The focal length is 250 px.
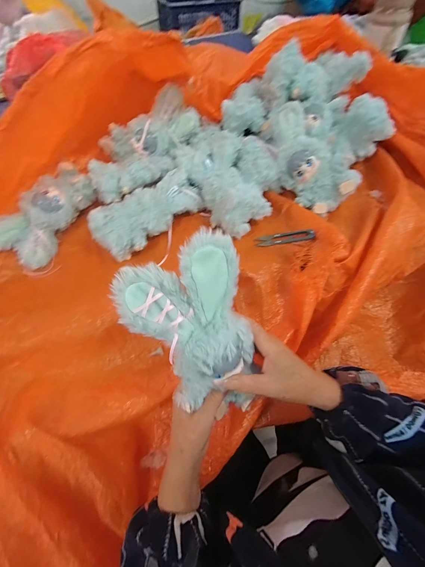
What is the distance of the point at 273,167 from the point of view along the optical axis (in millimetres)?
479

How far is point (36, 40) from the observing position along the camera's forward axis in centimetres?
74.5

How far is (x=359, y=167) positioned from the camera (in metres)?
0.557

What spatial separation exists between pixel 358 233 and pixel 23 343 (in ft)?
1.907

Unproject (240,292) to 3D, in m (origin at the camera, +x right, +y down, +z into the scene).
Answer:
(0.046, 0.015, 0.409)

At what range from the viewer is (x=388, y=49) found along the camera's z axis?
0.631 metres

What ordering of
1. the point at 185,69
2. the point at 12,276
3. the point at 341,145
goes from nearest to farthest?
the point at 12,276
the point at 341,145
the point at 185,69

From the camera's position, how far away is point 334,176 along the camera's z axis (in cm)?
45.0

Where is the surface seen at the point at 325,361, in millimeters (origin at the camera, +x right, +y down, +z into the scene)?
(223, 155, 485)

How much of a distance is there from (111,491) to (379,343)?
54.9 cm

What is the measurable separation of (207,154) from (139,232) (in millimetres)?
221

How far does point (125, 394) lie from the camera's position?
0.370 m

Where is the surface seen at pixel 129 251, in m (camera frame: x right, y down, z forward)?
(-0.150, -0.057, 0.442)

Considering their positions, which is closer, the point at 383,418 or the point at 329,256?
the point at 383,418

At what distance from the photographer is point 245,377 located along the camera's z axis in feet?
0.876

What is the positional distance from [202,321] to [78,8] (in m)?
2.229

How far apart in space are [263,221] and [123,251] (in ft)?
0.894

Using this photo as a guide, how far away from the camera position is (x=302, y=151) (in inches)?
17.77

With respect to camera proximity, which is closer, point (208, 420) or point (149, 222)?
point (208, 420)

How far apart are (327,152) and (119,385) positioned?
1.762 feet

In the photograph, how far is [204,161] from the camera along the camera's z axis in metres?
0.495

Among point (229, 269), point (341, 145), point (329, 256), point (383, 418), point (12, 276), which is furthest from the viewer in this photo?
point (341, 145)

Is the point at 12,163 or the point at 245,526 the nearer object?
the point at 245,526
